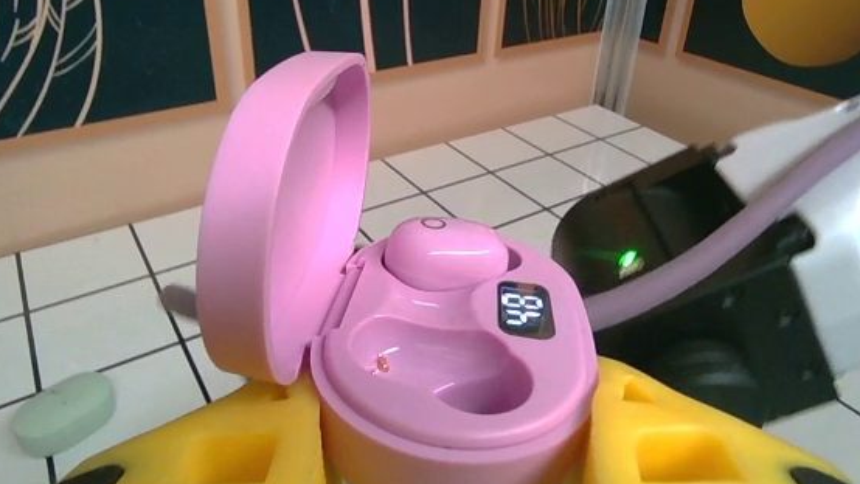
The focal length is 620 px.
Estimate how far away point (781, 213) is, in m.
0.162
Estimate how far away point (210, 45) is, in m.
0.615
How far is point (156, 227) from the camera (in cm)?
62.9
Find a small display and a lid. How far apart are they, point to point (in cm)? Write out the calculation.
Small display: at (523, 304), depth ≈ 9.4 cm
Lid: at (261, 278), depth ≈ 6.4 cm
Offset across the image ≈ 3.3 cm
Depth offset = 9.4 - 6.4 = 3.0 cm
Straight-line distance = √(offset across the image² + depth offset²) = √(3.3² + 3.0²) = 4.5 cm
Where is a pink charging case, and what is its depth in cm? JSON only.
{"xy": [444, 335], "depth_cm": 8.9}
